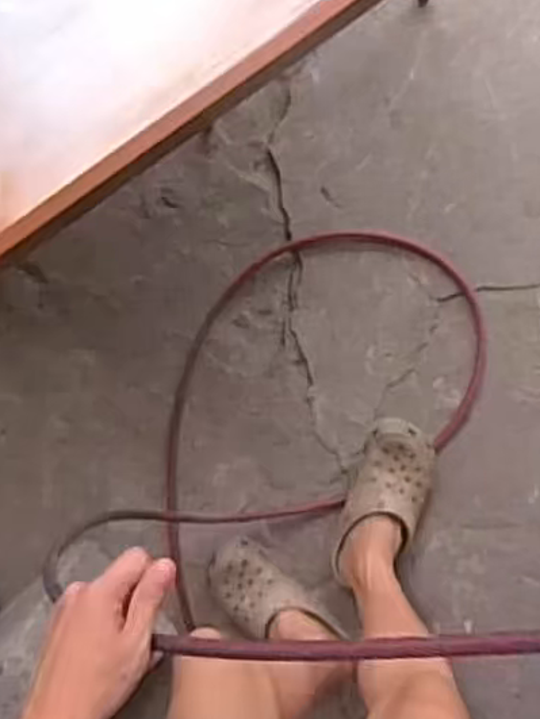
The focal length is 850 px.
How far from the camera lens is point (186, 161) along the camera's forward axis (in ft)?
4.277

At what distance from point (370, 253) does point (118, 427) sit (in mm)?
473

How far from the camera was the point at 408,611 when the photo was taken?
115.7cm

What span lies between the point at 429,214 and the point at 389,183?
77 mm

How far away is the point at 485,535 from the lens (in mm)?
1290

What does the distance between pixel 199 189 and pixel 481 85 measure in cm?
45.8

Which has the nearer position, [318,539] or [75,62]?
[75,62]

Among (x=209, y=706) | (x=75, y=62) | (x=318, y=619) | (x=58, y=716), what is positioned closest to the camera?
(x=58, y=716)

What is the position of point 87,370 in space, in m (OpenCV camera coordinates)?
(-0.287, 0.013, 1.338)

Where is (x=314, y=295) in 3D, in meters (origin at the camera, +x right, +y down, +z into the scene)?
(0.067, -0.104, 1.310)

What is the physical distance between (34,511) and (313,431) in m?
0.450

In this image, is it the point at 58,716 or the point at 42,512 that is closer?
the point at 58,716

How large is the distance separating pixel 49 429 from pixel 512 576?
722 mm

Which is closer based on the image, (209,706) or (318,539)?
(209,706)

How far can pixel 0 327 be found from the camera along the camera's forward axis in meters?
1.349

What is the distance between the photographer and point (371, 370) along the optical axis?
130.8 centimetres

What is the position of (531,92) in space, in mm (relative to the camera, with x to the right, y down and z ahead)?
(392, -405, 1259)

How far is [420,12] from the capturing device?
4.133ft

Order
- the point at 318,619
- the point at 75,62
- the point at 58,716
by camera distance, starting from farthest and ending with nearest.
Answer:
the point at 318,619
the point at 75,62
the point at 58,716

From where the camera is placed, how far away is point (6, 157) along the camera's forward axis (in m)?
0.907

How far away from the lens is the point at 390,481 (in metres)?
1.244

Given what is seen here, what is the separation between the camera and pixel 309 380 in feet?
4.343

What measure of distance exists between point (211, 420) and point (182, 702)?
0.602 metres
